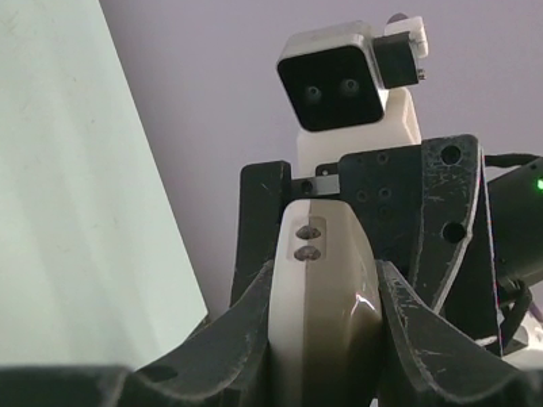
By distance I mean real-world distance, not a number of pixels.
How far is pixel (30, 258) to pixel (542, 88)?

Roughly 68.0 centimetres.

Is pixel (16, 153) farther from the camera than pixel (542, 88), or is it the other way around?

Pixel (542, 88).

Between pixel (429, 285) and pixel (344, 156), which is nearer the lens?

Pixel (429, 285).

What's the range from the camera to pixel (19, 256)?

Roughly 45.6 centimetres.

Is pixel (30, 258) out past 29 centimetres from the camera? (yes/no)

Yes.

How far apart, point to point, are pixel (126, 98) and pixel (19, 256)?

Roughly 34.8 centimetres.

